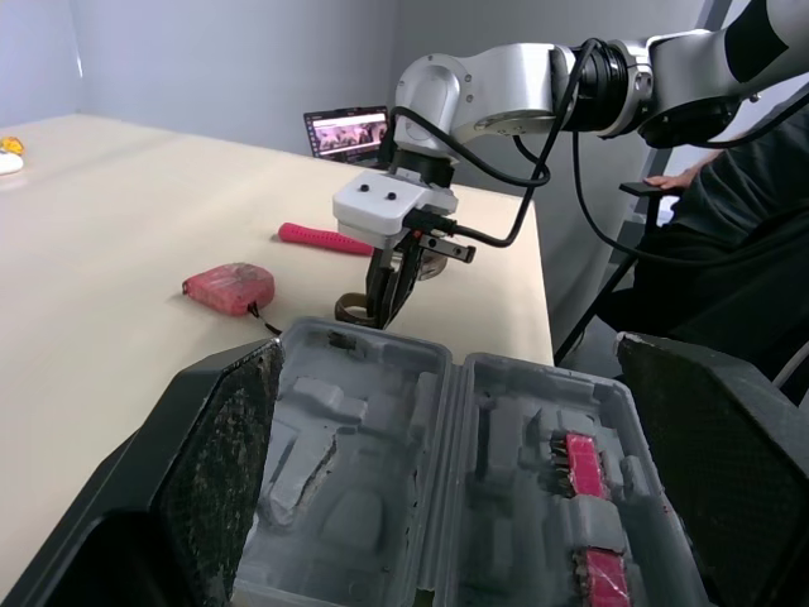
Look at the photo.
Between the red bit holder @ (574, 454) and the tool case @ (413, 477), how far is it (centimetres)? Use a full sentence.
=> The estimated distance from the red bit holder @ (574, 454) to the tool case @ (413, 477) is 9.1 centimetres.
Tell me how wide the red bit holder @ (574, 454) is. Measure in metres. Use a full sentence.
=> Edge to edge, the red bit holder @ (574, 454) spans 0.024 metres.
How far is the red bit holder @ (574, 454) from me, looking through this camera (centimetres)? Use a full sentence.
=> The red bit holder @ (574, 454) is at a depth of 27.4 centimetres.
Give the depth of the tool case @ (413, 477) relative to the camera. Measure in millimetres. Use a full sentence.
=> The camera sees the tool case @ (413, 477) at a depth of 256 millimetres.
